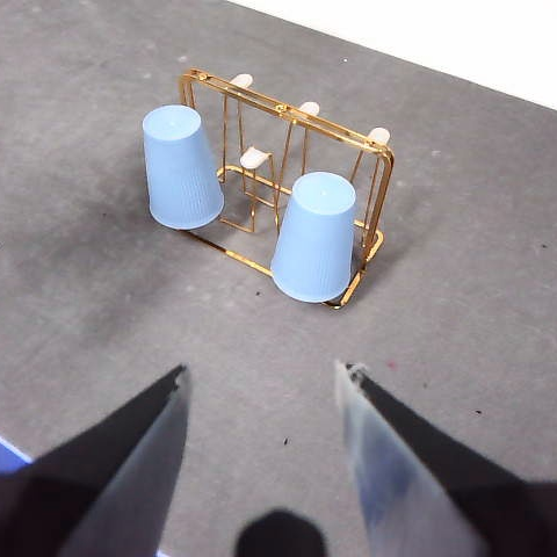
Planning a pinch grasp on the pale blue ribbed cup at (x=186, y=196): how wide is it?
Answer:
6.8 centimeters
